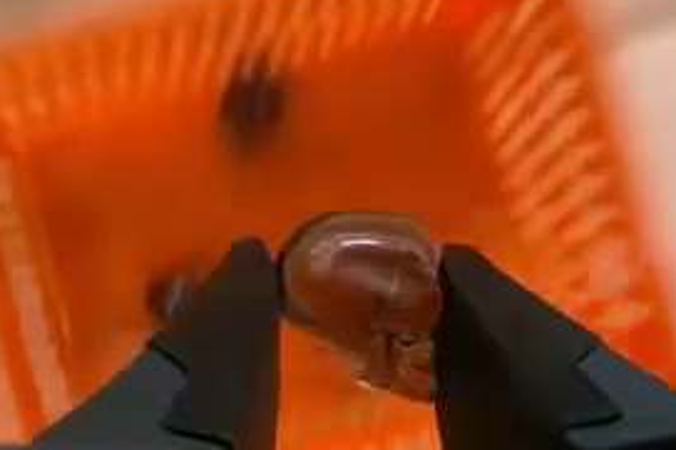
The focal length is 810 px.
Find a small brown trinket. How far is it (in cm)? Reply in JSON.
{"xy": [364, 287], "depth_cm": 9.9}
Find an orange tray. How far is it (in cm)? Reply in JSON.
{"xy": [73, 180], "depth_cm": 21.7}
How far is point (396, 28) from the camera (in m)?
0.21
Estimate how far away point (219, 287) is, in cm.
8.9
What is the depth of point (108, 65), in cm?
18.5
